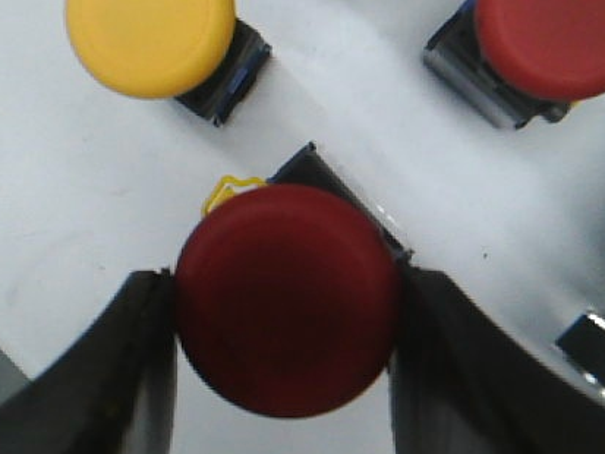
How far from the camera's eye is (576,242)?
22.7cm

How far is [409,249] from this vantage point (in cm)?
22.7

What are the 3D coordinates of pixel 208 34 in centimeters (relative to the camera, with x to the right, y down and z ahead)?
(-2.1, -4.2, 15.4)

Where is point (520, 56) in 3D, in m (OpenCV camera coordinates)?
(0.046, -0.036, 0.151)

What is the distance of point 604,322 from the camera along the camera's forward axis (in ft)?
0.542

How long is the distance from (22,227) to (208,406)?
0.084 metres

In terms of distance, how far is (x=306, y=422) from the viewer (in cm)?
23.5

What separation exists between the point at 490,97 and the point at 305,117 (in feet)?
0.194

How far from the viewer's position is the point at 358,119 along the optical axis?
0.228 meters

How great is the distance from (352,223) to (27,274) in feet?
0.500

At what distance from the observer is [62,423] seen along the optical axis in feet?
0.244

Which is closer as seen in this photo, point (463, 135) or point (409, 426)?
point (409, 426)

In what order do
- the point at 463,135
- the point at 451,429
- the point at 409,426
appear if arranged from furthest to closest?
the point at 463,135, the point at 409,426, the point at 451,429

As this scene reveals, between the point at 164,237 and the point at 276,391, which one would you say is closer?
the point at 276,391

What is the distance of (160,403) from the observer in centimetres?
11.0

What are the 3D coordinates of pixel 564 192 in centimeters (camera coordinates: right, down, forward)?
(8.1, -1.1, 22.6)

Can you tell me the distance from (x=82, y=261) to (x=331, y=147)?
89 mm

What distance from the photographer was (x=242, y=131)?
0.755 feet

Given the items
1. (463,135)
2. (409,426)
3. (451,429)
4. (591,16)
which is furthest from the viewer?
(463,135)

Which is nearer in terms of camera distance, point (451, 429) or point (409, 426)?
point (451, 429)

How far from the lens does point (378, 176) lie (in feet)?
0.752

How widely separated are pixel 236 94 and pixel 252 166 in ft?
0.093
